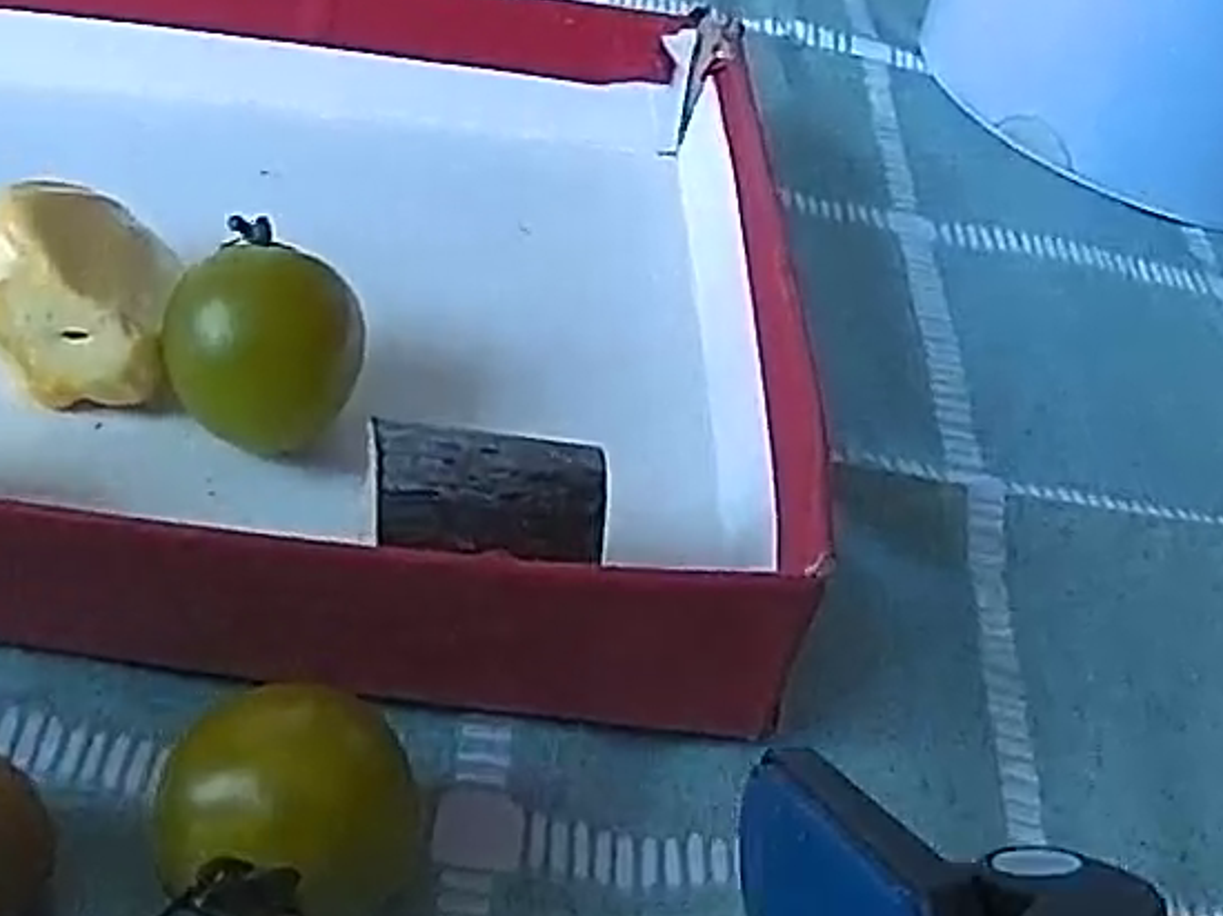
The estimated width of the green tomato at [259, 316] is 0.035 meters.
Of the blue kettle and the red box at [679, 648], the camera is farther from the blue kettle.
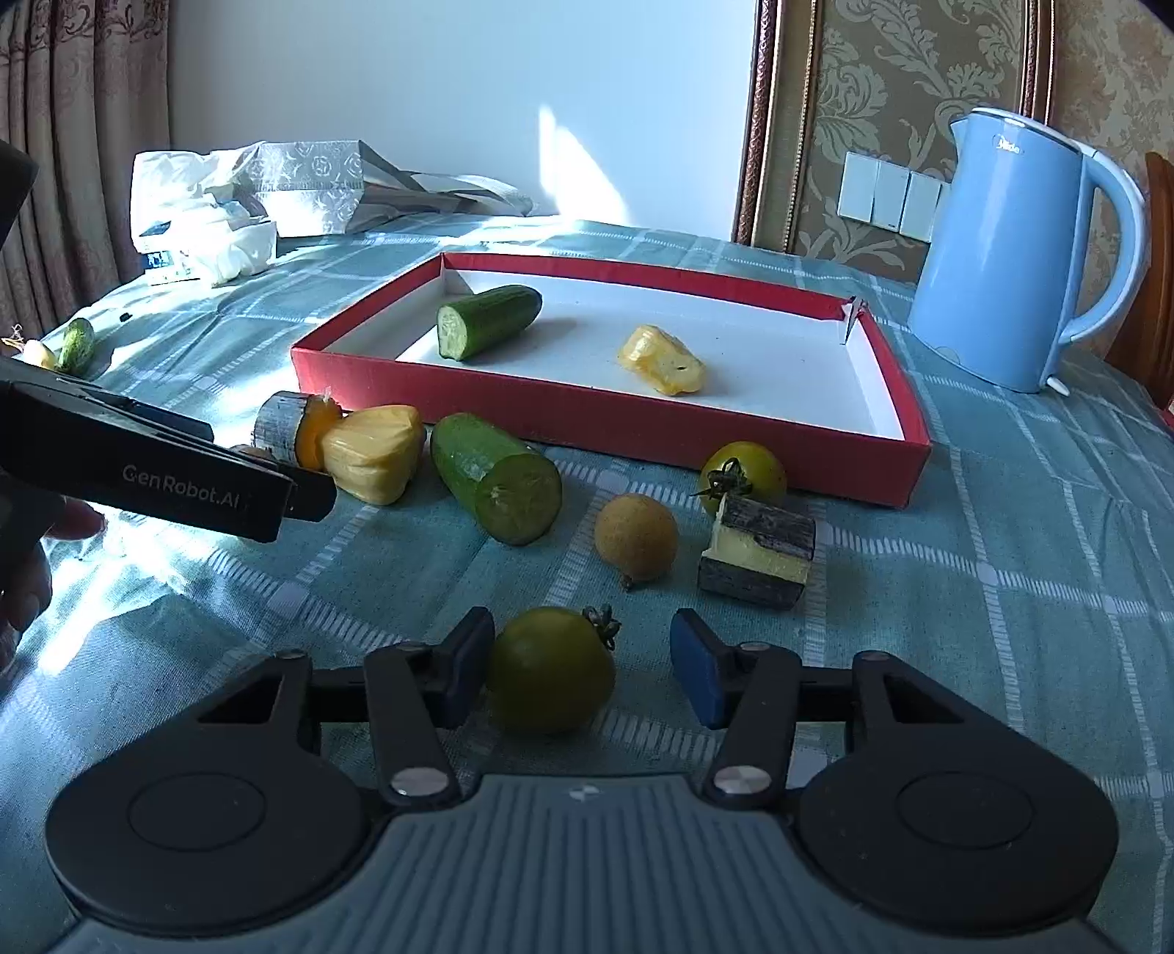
The estimated width of the cut cucumber at [499, 478] is 0.031 meters.
Of the cut cucumber at [499, 478] and the red-rimmed white tray, the camera is farther from the red-rimmed white tray.
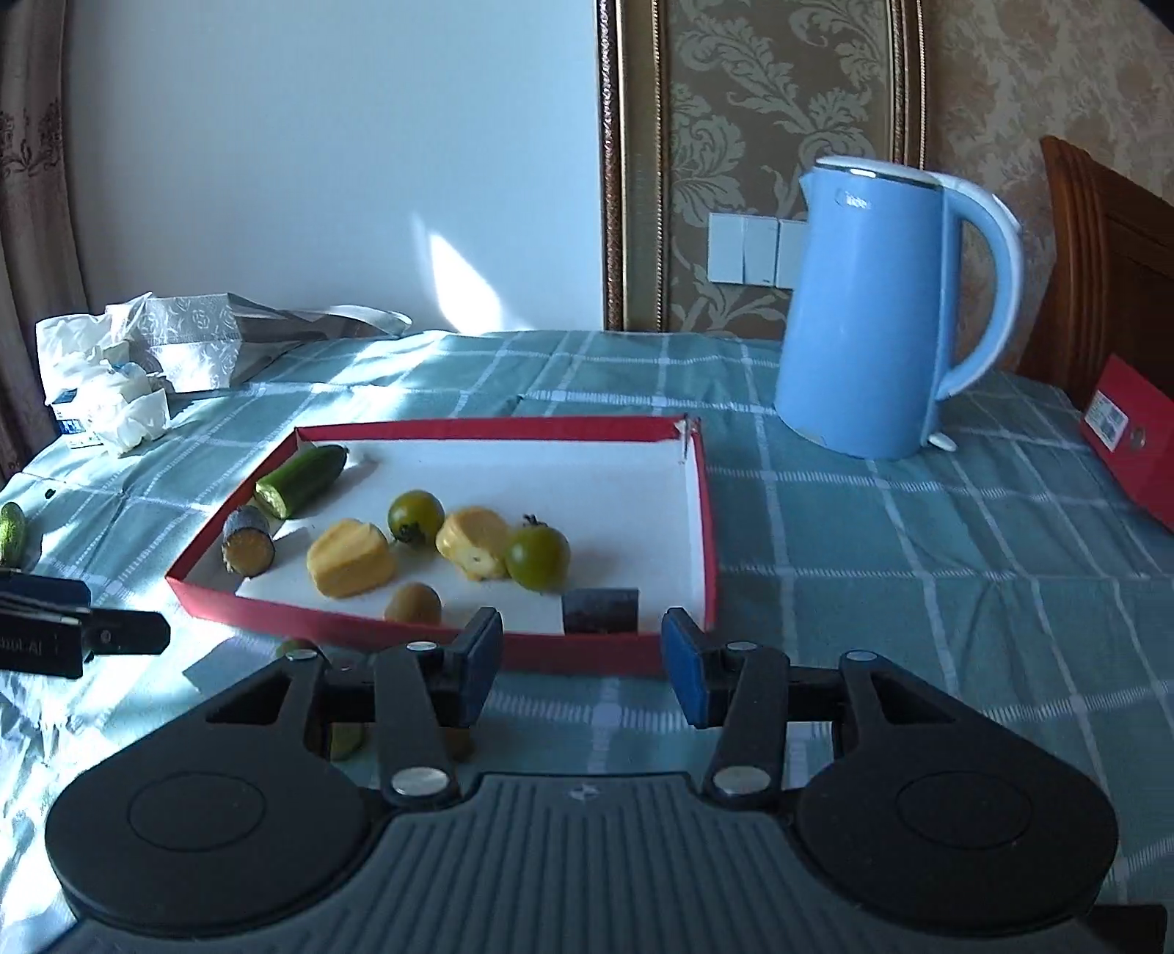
Of the green tomato at [540, 551] and the blue kettle, the camera is farther from the blue kettle.
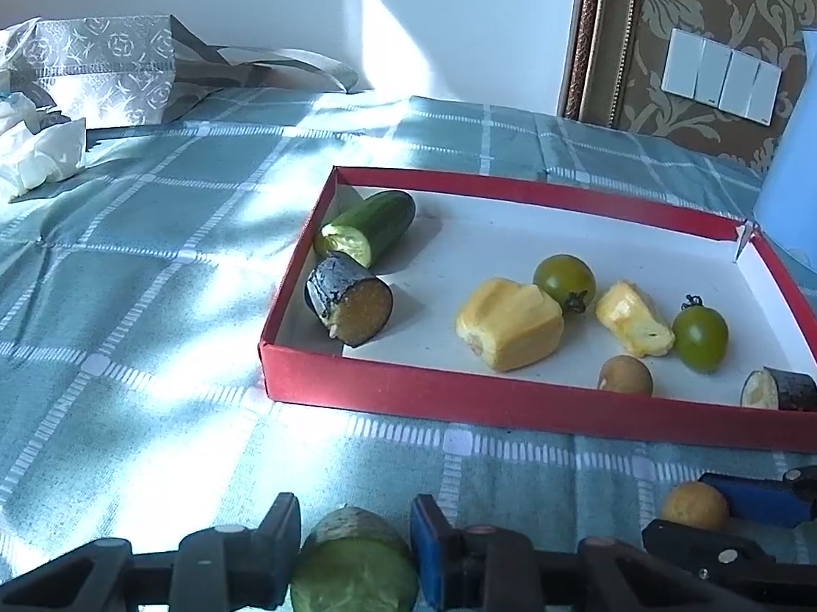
Of the brown fruit at [691, 503] and the red tray, the camera is farther from the red tray.
